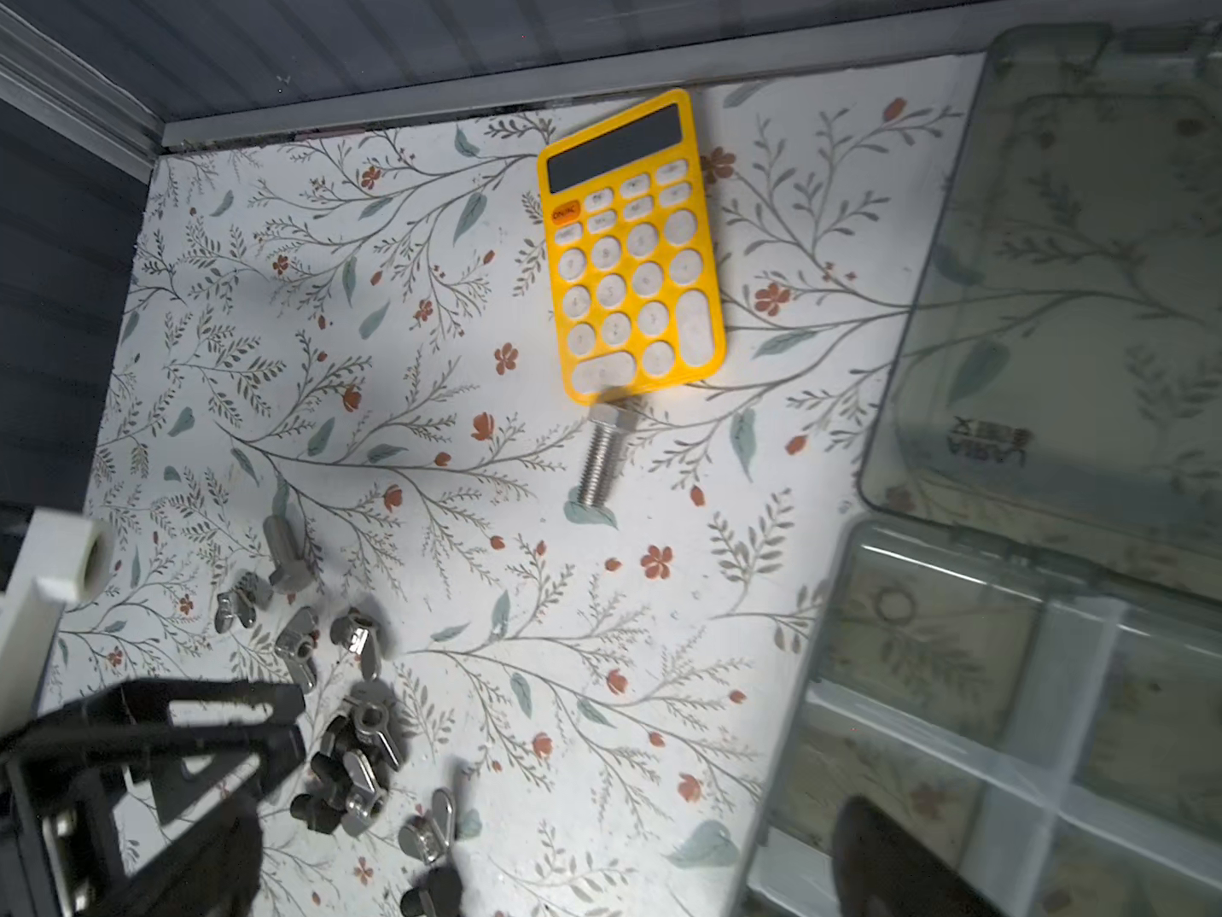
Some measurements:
1. 0.14 meters of clearance, enough for the yellow calculator?
Yes.
2. The yellow calculator — how long is it? Report lengths in meters.
0.140
